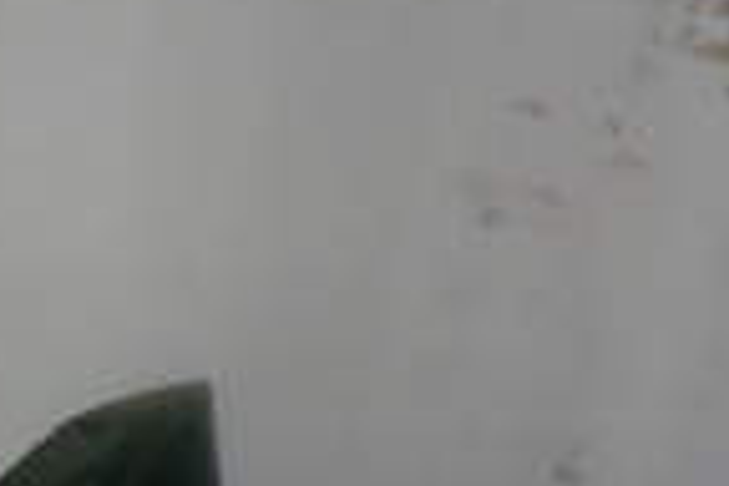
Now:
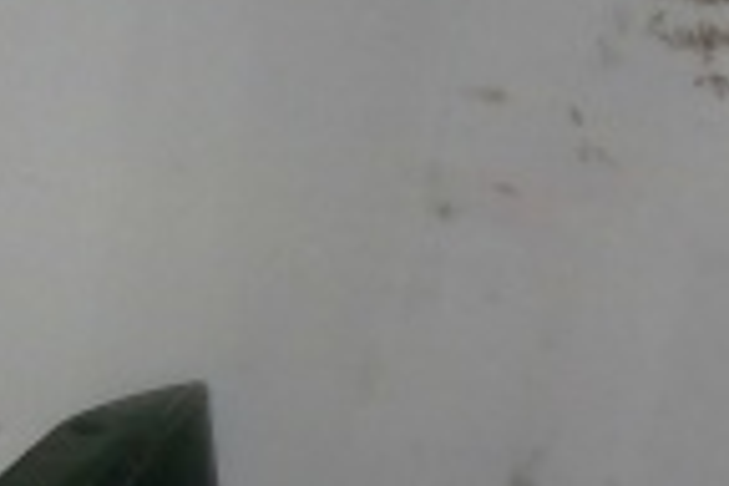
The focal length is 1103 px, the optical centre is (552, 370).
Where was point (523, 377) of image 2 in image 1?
[566, 373]
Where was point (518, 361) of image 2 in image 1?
[561, 359]
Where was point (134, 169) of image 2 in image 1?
[195, 182]
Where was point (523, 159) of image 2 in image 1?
[564, 167]
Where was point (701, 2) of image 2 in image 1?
out of view
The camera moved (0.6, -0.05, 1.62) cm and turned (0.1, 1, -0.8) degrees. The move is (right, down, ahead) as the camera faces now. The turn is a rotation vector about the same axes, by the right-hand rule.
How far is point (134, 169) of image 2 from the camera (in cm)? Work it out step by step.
In image 1: (195, 182)
Lens distortion: small
With the camera's turn undone = (195, 182) rotated by (-0.1, -1, 0.8) degrees = (176, 178)
Shift in x = 176 - 134 = 42 px
Pixels from centre = 176 - 552 = -376 px
Depth = (focal length × move right - pixels from centre × move ahead) / shift = (1103 × 0.6 - (-376) × 1.62) / 42 = (661.8 - (-609.12)) / 42 = 1270.92 / 42 = 30.3 cm
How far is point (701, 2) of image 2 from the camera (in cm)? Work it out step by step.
In image 1: out of view, so can't triangulate
Depth ≈ 27.0 cm
